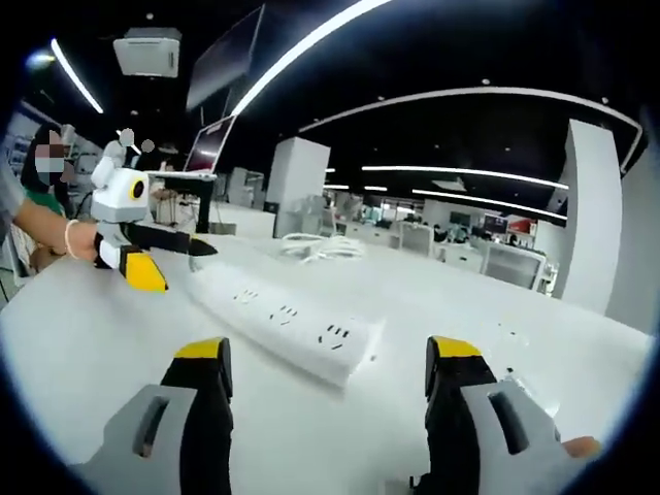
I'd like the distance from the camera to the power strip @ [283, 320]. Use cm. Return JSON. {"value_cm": 17.3}
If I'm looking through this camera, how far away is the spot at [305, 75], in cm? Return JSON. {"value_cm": 235.8}
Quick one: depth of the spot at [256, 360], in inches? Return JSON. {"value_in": 5.8}
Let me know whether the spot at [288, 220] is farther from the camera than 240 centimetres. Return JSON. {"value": true}
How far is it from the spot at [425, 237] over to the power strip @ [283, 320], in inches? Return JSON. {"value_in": 86.8}
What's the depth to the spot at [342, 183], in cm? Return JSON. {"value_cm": 518.8}
